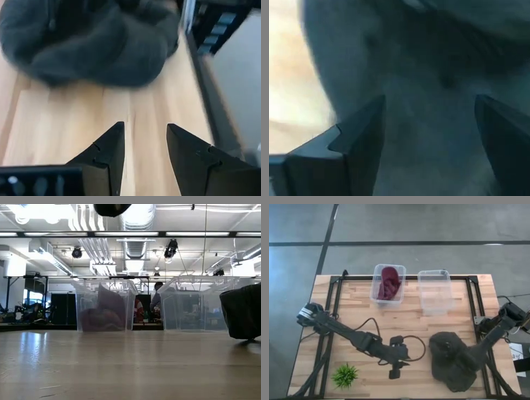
Prompt: what's the forward distance to the crown at pixel (435,48) from the fingertips along the tool axis
Use cm.
Response: 12.2 cm.

